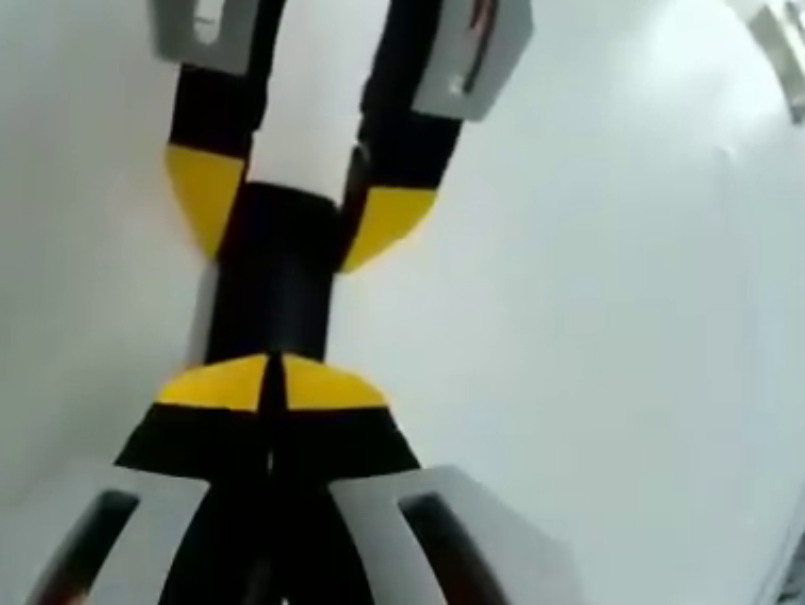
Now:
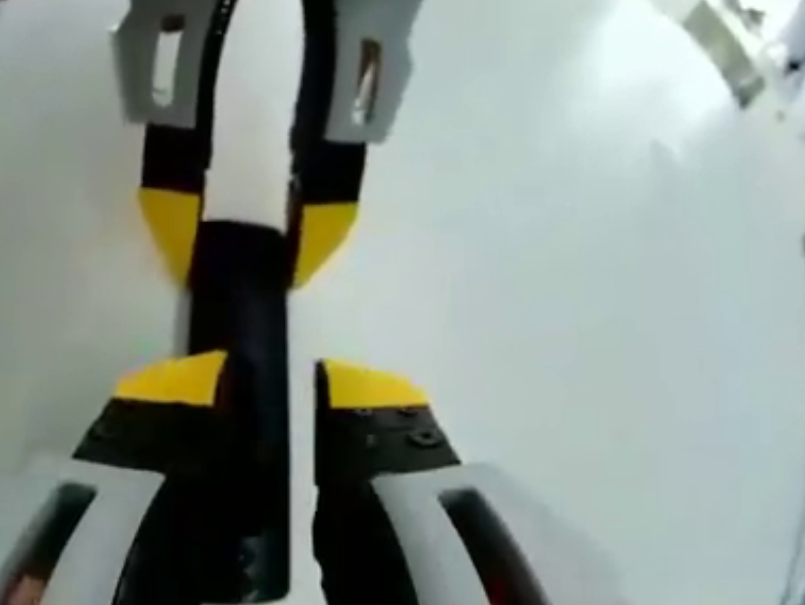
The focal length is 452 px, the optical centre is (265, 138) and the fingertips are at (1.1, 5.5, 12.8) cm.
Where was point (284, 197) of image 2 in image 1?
[345, 165]
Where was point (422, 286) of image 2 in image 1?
[480, 289]
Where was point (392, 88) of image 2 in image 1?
[504, 55]
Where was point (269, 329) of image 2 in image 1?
[308, 312]
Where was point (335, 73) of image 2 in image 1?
[438, 25]
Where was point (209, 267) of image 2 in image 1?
[246, 236]
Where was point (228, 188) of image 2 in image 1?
[278, 148]
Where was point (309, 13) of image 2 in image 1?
out of view
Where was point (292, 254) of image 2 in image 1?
[348, 236]
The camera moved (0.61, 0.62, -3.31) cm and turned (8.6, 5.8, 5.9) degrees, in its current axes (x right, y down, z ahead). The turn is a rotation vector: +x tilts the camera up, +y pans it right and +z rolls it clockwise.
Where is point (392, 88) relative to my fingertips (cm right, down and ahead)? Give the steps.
In image 1: (504, 55)
Lens distortion: too large to triangulate
Estimated depth: about 13.9 cm
Right of the camera = (x - centre x) * depth / focal length = (392 - 265) * 13.9 / 452 = 3.9 cm
Down from the camera = (y - centre y) * depth / focal length = (88 - 138) * 13.9 / 452 = -1.5 cm
Offset = (right, down, depth) - fingertips = (3.9, -1.5, 13.9) - (1.1, 5.5, 12.8) = (2.8, -7.0, 1.1) cm
Is that point where the fingertips would close? no
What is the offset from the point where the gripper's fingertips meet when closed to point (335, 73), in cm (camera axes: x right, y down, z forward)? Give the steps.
In image 1: (438, 25)
Lens distortion: too large to triangulate
Estimated depth: about 13.6 cm
Right of the camera = (x - centre x) * depth / focal length = (335 - 265) * 13.6 / 452 = 2.1 cm
Down from the camera = (y - centre y) * depth / focal length = (73 - 138) * 13.6 / 452 = -2.0 cm
Offset = (right, down, depth) - fingertips = (2.1, -2.0, 13.6) - (1.1, 5.5, 12.8) = (1.0, -7.5, 0.8) cm
Is that point where the fingertips would close? no
